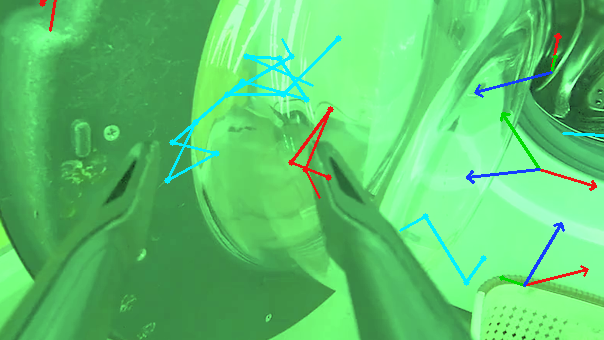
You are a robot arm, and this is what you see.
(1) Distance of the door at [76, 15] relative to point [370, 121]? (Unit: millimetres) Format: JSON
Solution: {"result_mm": 158}
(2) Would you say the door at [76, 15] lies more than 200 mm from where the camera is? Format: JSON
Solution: {"result": false}
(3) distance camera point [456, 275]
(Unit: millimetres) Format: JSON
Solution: {"result_mm": 658}
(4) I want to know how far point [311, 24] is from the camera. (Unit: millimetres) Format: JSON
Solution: {"result_mm": 193}
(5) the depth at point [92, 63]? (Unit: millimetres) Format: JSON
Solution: {"result_mm": 147}
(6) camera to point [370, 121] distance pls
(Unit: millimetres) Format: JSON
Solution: {"result_mm": 220}
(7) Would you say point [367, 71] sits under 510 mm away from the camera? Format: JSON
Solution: {"result": true}
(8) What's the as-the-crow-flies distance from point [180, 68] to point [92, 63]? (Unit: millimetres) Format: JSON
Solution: {"result_mm": 44}
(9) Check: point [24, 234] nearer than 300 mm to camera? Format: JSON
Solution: {"result": true}
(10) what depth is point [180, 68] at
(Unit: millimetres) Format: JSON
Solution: {"result_mm": 180}
